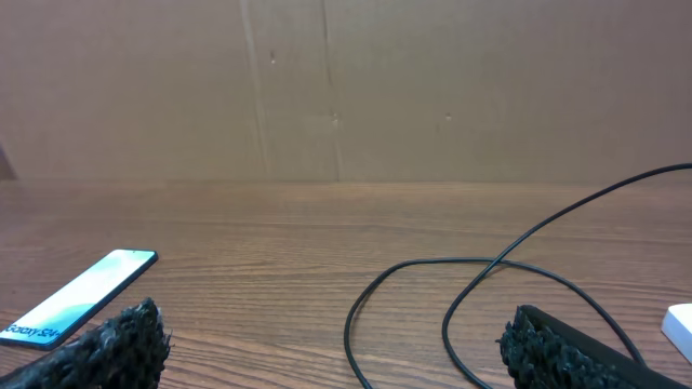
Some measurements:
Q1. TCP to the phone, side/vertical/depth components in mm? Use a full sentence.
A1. The end effector reaches the phone with its fingertips after moving 308mm to the left, 204mm down and 202mm forward.

